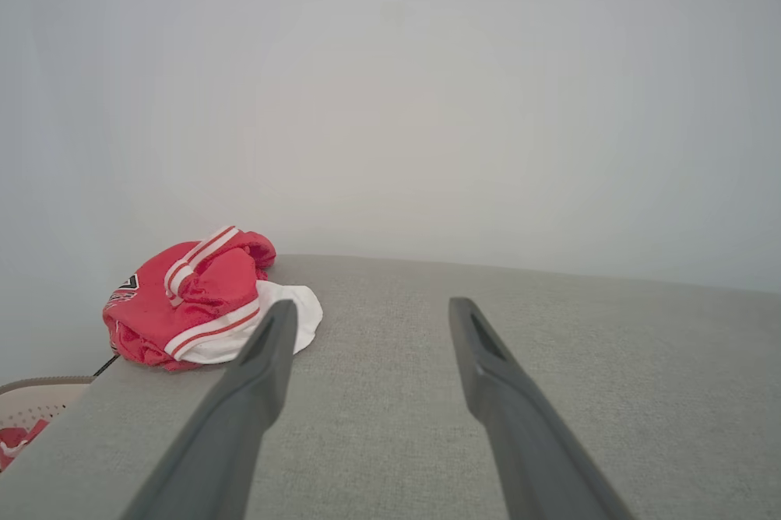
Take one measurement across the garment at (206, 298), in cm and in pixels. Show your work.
Physical size ≈ 17.0 cm
Opposite edges: (102, 314), (286, 286)
Size in the image = sqrt((286 - 102)^2 + (314 - 286)^2) = 186 px
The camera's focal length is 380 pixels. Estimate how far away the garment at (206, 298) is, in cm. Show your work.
Depth = focal length * physical size / size in the image = 380 * 17.0 / 186 = 34.7 cm
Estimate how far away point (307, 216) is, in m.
0.66
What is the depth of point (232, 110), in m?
0.59
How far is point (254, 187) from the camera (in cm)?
64.2
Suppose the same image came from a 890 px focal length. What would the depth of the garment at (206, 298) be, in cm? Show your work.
Depth = focal length * physical size / size in the image = 890 * 17.0 / 186 = 81.3 cm
